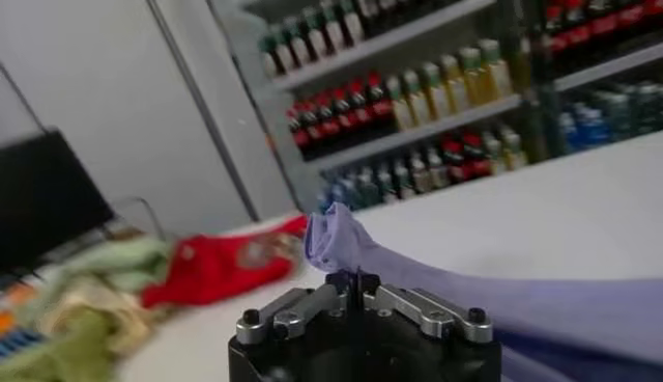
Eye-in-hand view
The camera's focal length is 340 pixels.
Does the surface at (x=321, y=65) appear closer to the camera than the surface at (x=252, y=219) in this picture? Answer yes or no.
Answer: Yes
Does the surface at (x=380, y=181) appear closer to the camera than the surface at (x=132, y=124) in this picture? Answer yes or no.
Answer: Yes
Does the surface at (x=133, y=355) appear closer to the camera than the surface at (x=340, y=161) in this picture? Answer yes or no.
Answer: Yes
